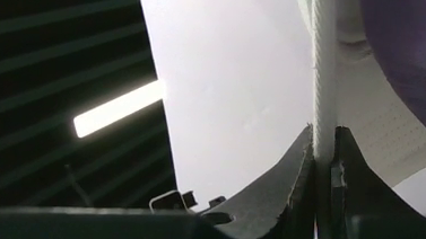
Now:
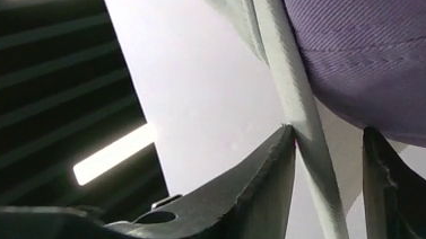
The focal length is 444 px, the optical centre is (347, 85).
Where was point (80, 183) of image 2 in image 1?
[79, 135]
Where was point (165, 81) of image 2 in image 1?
[185, 51]
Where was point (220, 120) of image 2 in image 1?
[237, 98]
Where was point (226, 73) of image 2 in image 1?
[249, 52]
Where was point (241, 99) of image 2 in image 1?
[261, 80]
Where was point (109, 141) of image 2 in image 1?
[113, 96]
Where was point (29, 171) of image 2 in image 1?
[32, 117]
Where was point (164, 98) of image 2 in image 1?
[181, 68]
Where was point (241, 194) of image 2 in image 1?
on the gripper
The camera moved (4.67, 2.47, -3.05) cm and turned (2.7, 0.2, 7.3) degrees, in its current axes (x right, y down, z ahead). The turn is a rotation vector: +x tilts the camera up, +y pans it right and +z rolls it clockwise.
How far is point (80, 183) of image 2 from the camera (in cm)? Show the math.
Match in image 1: (79, 135)
Lens distortion: small
Without the rotation = (79, 135) rotated by (-2.7, -0.2, -7.3) degrees = (85, 191)
Shift in y = 191 - 183 = 8 px, too small to triangulate
Estimated depth: about 210.2 cm
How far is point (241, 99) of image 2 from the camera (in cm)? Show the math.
Match in image 1: (261, 80)
Lens distortion: small
Without the rotation = (261, 80) rotated by (-2.7, -0.2, -7.3) degrees = (261, 112)
Shift in x = 261 - 241 = 20 px
Pixels from centre = 261 - 347 = -86 px
Depth = (focal length * move right - pixels from centre * move ahead) / shift = (444 * 4.67 - (-86) * (-3.05)) / 20 = (2073.48 - 262.3) / 20 = 1811.18 / 20 = 90.6 cm
